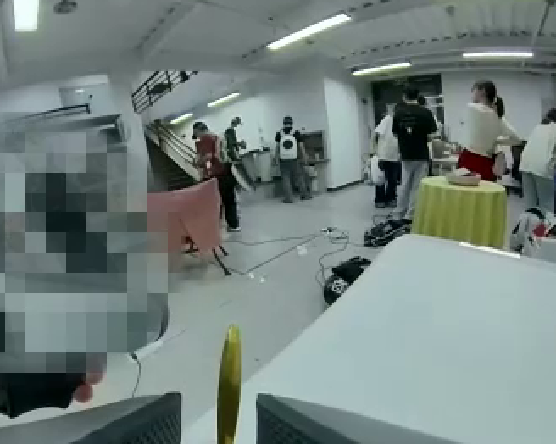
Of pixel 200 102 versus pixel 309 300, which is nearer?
pixel 309 300

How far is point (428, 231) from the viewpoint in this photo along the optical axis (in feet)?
5.85

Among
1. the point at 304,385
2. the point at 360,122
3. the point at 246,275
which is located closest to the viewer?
the point at 304,385

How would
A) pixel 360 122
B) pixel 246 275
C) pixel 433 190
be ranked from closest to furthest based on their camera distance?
pixel 433 190 → pixel 246 275 → pixel 360 122

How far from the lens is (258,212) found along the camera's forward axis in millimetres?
4451

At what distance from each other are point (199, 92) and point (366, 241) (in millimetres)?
5136

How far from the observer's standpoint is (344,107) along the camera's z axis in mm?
5615

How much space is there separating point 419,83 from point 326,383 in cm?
723.4

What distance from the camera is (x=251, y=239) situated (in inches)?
125.69

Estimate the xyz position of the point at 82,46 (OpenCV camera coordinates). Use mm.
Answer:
(-2436, -2551, 2603)

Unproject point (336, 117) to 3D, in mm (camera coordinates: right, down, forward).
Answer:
(1252, -2175, 5443)

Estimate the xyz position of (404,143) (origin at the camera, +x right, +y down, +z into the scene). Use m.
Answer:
(1.530, -0.968, 3.102)

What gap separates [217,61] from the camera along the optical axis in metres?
4.34

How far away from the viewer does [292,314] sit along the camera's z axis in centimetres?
167.7

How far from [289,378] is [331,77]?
236.47 inches

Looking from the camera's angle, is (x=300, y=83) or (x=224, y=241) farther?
(x=300, y=83)

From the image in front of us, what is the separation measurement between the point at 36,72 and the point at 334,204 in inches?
195.26

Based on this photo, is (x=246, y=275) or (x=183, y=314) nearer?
(x=183, y=314)

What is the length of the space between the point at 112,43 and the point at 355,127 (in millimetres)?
5000

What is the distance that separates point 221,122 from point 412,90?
13.429 feet

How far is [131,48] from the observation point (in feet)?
10.59

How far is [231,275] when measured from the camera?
2321mm

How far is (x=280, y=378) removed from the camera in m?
0.26
